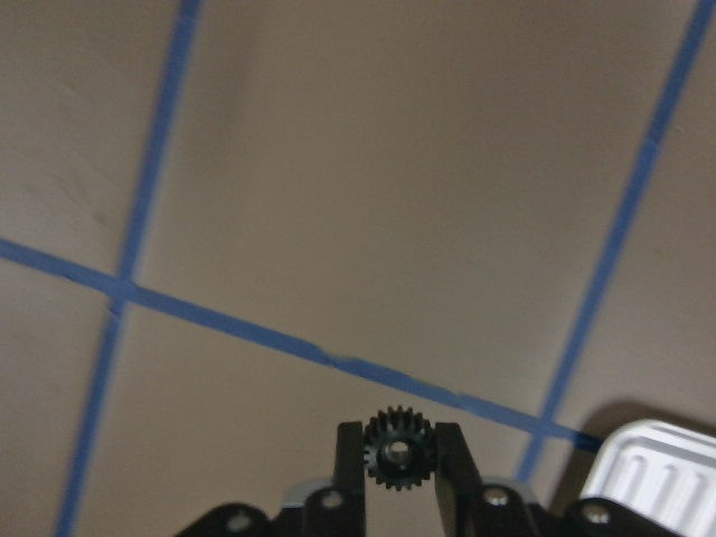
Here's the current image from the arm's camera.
[INFO] the point at (450, 38) distance from viewpoint: 10.0 inches
[INFO] distance from camera to the point at (107, 284): 10.7 inches
[INFO] camera-nearest of the point at (299, 324) and the point at (435, 433): The point at (435, 433)
[INFO] measured distance the point at (450, 38) to the point at (299, 324): 6.4 inches
[INFO] the point at (412, 178) distance from lens: 10.5 inches
